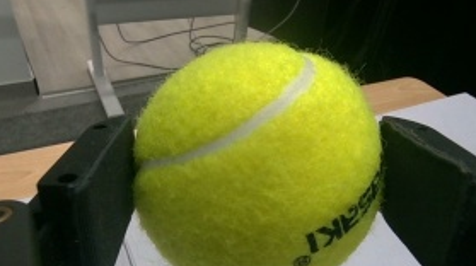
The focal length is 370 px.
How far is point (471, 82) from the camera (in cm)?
130.5
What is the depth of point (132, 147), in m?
0.10
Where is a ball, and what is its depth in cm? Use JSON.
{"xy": [256, 167], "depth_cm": 6.8}
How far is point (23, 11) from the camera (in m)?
2.36
